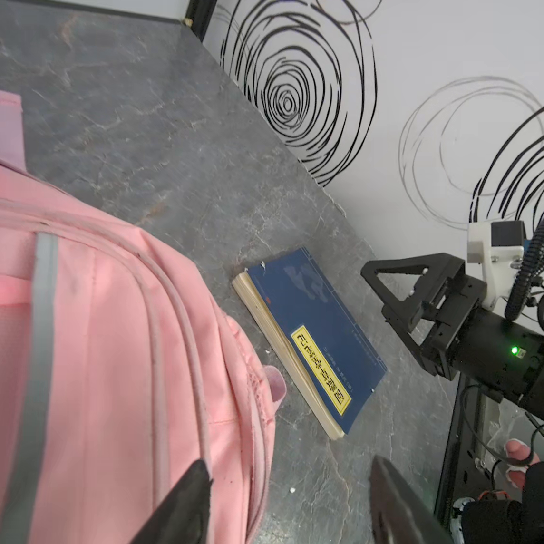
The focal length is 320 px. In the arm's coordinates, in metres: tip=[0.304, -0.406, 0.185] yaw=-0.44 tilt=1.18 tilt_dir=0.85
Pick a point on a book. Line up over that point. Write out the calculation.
Book: pixel (325, 351)
Spot straight below the gripper: (141, 511)
Error right in the picture ≈ 0.155 m
Error up in the picture ≈ 0.140 m
Picture right, in the arm's axes = (cos(yaw), sin(yaw)) = (cos(-0.44), sin(-0.44)) = (0.905, -0.426)
Picture up, in the arm's axes = (-sin(yaw), cos(yaw)) = (0.426, 0.905)
Move = error right × picture right + error up × picture up = 0.155 × (0.905, -0.426) + 0.140 × (0.426, 0.905) = (0.200, 0.061) m
Goal = tip + move = (0.304, -0.406) + (0.200, 0.061) = (0.504, -0.345) m
Length of the move = √(0.200² + 0.061²) = 0.209 m
Lined up before the move (within 0.02 m)? 0.209 ≥ 0.02, so no
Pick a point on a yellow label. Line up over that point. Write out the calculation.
Yellow label: pixel (341, 399)
Spot straight below the gripper: (141, 511)
Error right in the picture ≈ 0.170 m
Error up in the picture ≈ 0.093 m
Picture right, in the arm's axes = (cos(yaw), sin(yaw)) = (cos(-0.44), sin(-0.44)) = (0.905, -0.426)
Picture up, in the arm's axes = (-sin(yaw), cos(yaw)) = (0.426, 0.905)
Move = error right × picture right + error up × picture up = 0.170 × (0.905, -0.426) + 0.093 × (0.426, 0.905) = (0.193, 0.012) m
Goal = tip + move = (0.304, -0.406) + (0.193, 0.012) = (0.497, -0.394) m
Length of the move = √(0.193² + 0.012²) = 0.193 m
Lined up before the move (within 0.02 m)? 0.193 ≥ 0.02, so no
